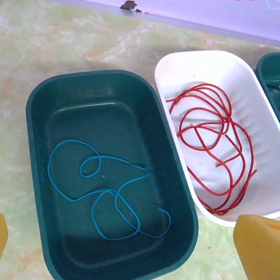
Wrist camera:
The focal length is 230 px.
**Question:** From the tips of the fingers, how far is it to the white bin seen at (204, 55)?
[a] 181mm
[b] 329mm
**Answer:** b

